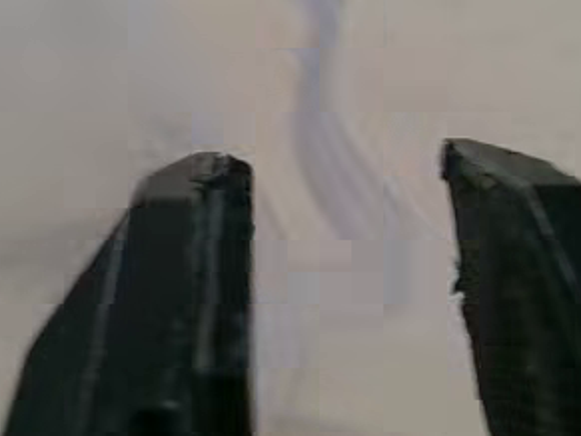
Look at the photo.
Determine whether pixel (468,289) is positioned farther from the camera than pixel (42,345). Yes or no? Yes
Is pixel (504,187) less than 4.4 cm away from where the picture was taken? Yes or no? No
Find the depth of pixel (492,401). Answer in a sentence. Relative to the camera, pixel (492,401) sits at a depth of 8.1 cm.
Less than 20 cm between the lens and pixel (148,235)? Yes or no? Yes
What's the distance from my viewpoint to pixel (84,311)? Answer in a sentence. The camera sees pixel (84,311) at a depth of 6.5 cm.
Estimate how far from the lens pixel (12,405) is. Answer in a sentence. Pixel (12,405) appears at a camera distance of 6.0 cm.
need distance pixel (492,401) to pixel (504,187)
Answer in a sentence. Pixel (504,187) lies at a distance from pixel (492,401) of about 2.2 cm.
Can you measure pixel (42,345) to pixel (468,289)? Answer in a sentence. A string stretched from pixel (42,345) to pixel (468,289) would measure 5.0 cm.
